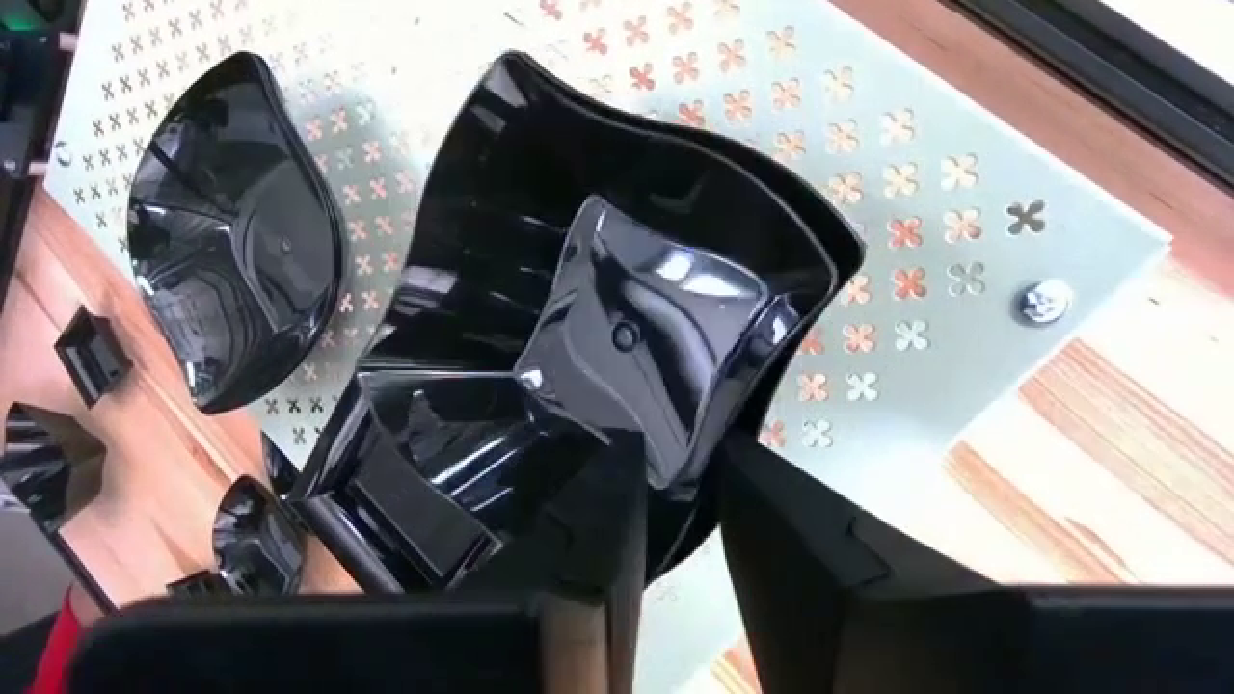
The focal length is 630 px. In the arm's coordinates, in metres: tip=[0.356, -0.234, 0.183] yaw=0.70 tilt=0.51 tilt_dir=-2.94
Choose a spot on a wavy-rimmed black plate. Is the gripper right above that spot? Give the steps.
Wavy-rimmed black plate: pixel (637, 307)
Going straight down, the gripper lands at: (685, 452)
Gap right in the picture: about -0.011 m
Gap up in the picture: about 0.025 m
Picture right, in the arm's axes = (cos(yaw), sin(yaw)) = (cos(0.70), sin(0.70)) = (0.765, 0.644)
Picture up, in the arm's axes = (-sin(yaw), cos(yaw)) = (-0.644, 0.765)
Move = gap right * picture right + gap up * picture up = -0.011 * (0.765, 0.644) + 0.025 * (-0.644, 0.765) = (-0.025, 0.012) m
Target = tip + move = (0.356, -0.234) + (-0.025, 0.012) = (0.331, -0.222) m
Distance to move = sqrt((-0.025)^2 + 0.012^2) = 0.028 m
Lined up (within 0.02 m)? 0.028 >= 0.02, so no
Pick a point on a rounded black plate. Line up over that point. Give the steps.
Rounded black plate: pixel (230, 230)
Going straight down, the gripper lands at: (685, 452)
Gap right in the picture: about -0.151 m
Gap up in the picture: about 0.042 m
Picture right, in the arm's axes = (cos(yaw), sin(yaw)) = (cos(0.70), sin(0.70)) = (0.765, 0.644)
Picture up, in the arm's axes = (-sin(yaw), cos(yaw)) = (-0.644, 0.765)
Move = gap right * picture right + gap up * picture up = -0.151 * (0.765, 0.644) + 0.042 * (-0.644, 0.765) = (-0.143, -0.065) m
Target = tip + move = (0.356, -0.234) + (-0.143, -0.065) = (0.213, -0.299) m
Distance to move = sqrt((-0.143)^2 + (-0.065)^2) = 0.157 m
Already lined up (within 0.02 m)? 0.157 >= 0.02, so no
